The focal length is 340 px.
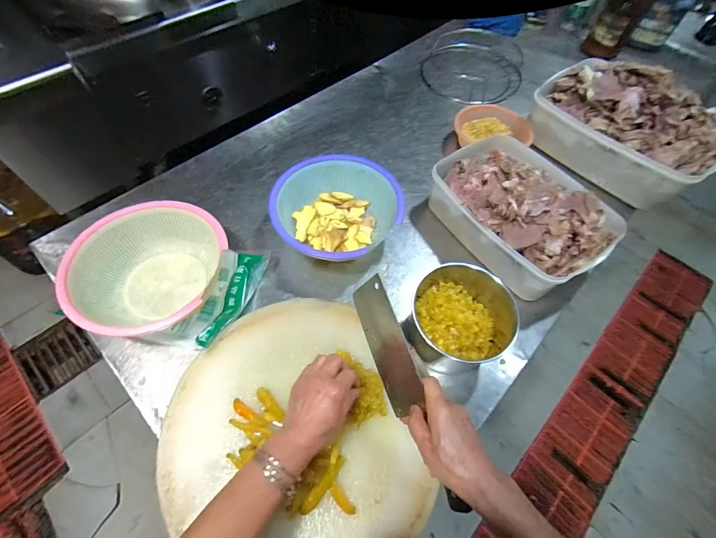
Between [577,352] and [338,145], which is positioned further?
[577,352]

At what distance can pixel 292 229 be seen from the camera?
2.187 ft

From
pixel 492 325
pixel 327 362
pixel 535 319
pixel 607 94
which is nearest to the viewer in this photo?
pixel 327 362

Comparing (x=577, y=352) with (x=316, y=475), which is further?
(x=577, y=352)

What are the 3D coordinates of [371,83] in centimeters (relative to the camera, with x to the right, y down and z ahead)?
(4.1, -54.5, 100.9)

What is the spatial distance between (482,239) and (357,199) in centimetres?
26.2

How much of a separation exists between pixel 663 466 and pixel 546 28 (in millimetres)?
1589

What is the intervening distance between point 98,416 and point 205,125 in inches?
46.61

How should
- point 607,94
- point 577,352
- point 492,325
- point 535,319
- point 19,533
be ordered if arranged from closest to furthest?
point 492,325, point 535,319, point 607,94, point 19,533, point 577,352

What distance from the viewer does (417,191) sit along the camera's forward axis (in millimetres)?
772

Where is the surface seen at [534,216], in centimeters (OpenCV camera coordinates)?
(29.9, -8.9, 58.2)

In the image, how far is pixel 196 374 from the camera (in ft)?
1.679

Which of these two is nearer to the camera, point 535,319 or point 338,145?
point 535,319

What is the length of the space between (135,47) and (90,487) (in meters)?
1.431

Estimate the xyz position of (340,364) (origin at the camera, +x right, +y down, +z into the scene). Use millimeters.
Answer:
(-23, 127, 456)

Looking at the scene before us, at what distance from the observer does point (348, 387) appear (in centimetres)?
42.6

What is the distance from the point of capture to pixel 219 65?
135.9 cm

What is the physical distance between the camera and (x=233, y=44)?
1339mm

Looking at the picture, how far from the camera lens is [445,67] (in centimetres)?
103.1

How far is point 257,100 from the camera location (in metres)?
1.523

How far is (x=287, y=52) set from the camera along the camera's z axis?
144.0 cm

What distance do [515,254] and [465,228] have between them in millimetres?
114

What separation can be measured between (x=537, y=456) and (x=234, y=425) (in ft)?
3.812
